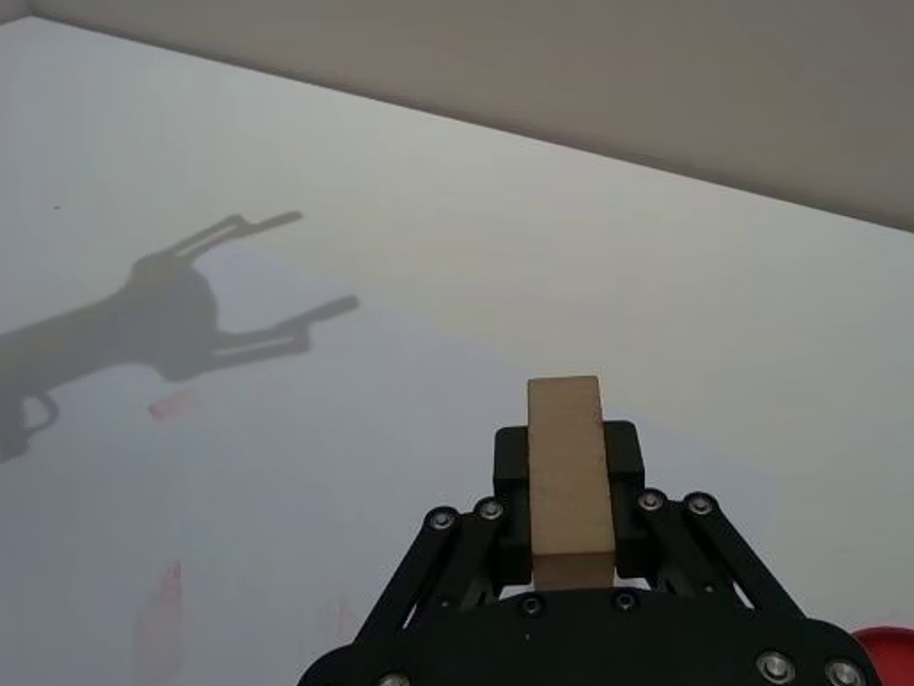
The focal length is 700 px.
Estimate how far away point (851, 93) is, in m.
0.354
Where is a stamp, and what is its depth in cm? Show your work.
Pixel: (567, 481)
Edge pixels: (530, 483), (608, 480)
Size in pixels = sqrt((608 - 530)^2 + (483 - 480)^2) = 78 px
Actual size: about 1.7 cm
Distance = focal length * actual size / size in pixels = 700 * 1.7 / 78 = 15.3 cm
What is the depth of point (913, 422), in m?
0.279
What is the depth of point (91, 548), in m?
0.243
